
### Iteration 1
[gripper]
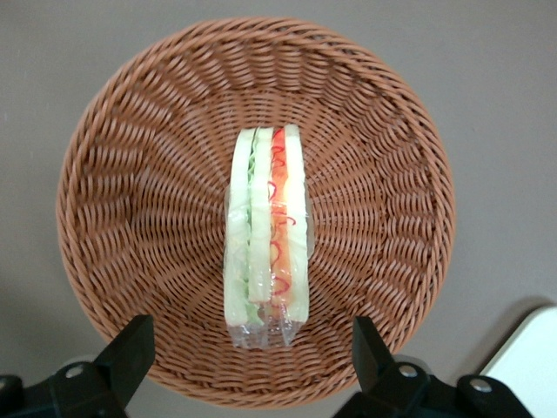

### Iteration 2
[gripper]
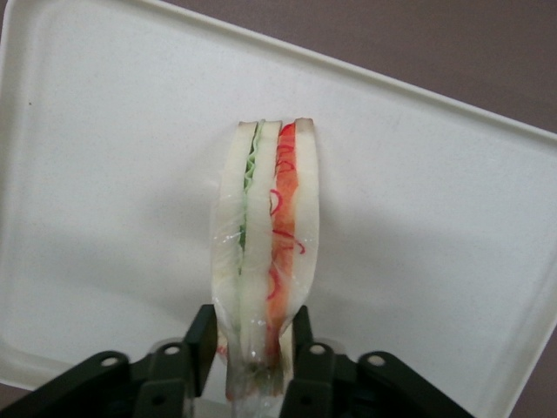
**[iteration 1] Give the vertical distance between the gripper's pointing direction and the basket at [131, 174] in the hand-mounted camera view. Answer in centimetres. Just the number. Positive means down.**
-6.4

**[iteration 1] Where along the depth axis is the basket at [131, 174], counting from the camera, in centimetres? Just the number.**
27.9

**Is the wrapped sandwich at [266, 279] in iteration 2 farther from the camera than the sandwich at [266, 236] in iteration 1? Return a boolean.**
False

